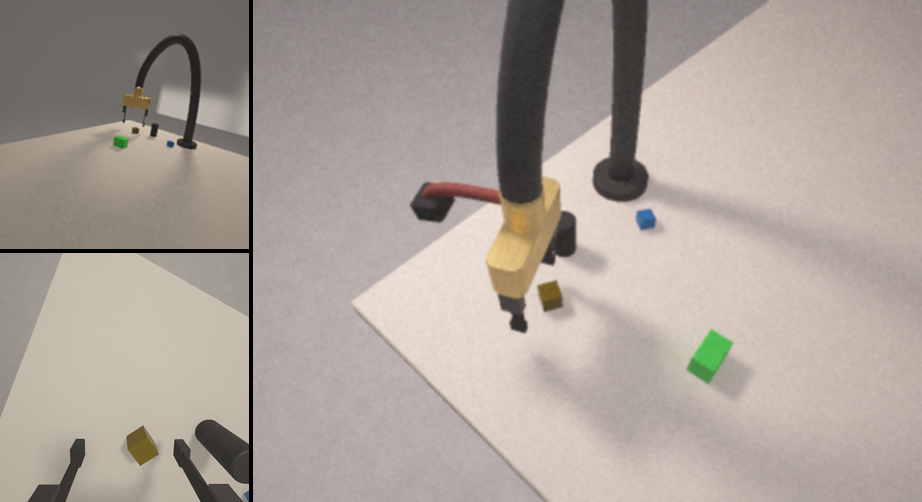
Which one is less deep in the scene, the spot at (13,467) or the cube near (141,445)?
The cube near (141,445) is closest.

Which one is less deep in the scene, the cylinder near (225,448) or the spot at (53,265)?
The cylinder near (225,448) is closest.

What's the 3D distance the cylinder near (225,448) to the cube near (141,445)?
That's roughly 84mm.

Report the depth value at the spot at (107,290).
Around 159mm.

Would you say the spot at (226,368) lies more than 300mm from where the camera is? Return a boolean.
false

I'd like the distance from the camera to the spot at (138,440).
161mm or so.

How far away does the spot at (217,320) sit from the point where this was shot?
167mm or so.

